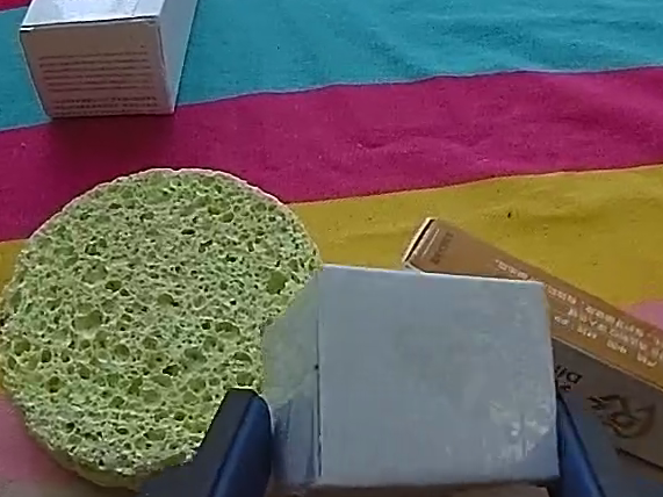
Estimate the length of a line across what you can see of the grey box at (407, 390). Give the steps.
Actual size ≈ 3.3 cm
Edges: (403, 269), (412, 491)
Size in the image = √((412 - 403)² + (491 - 269)²) = 222 px
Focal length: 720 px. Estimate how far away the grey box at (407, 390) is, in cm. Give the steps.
Distance from the camera = focal length × actual size / size in the image = 720 × 3.3 / 222 = 10.7 cm
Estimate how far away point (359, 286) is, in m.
0.104
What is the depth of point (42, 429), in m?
0.128
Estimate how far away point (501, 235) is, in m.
0.189
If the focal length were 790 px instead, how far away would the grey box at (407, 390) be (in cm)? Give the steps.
Distance from the camera = focal length × actual size / size in the image = 790 × 3.3 / 222 = 11.7 cm
